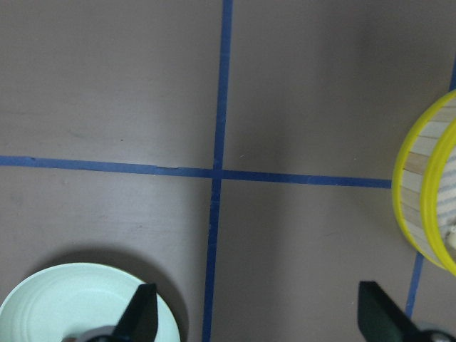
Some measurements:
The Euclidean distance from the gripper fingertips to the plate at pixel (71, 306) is 299 mm.
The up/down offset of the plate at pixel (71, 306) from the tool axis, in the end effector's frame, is 116 mm down.
